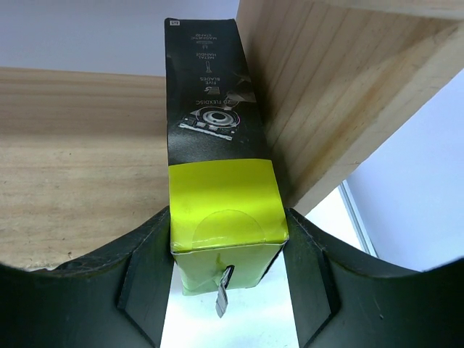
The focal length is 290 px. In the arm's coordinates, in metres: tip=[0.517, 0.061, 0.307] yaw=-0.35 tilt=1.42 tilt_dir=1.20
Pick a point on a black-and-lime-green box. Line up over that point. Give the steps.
Black-and-lime-green box: pixel (228, 217)
Going straight down, the gripper lands at: (224, 208)
Offset right in the picture ≈ -0.002 m
Offset up in the picture ≈ -0.012 m
Picture right, in the arm's axes = (cos(yaw), sin(yaw)) = (cos(-0.35), sin(-0.35)) = (0.939, -0.343)
Picture up, in the arm's axes = (-sin(yaw), cos(yaw)) = (0.343, 0.939)
Move = offset right × picture right + offset up × picture up = -0.002 × (0.939, -0.343) + (-0.012) × (0.343, 0.939) = (-0.006, -0.011) m
Goal = tip + move = (0.517, 0.061) + (-0.006, -0.011) = (0.511, 0.050) m
Distance to move = √((-0.006)² + (-0.011)²) = 0.013 m
Lined up before the move (within 0.02 m)? 0.013 < 0.02, so yes
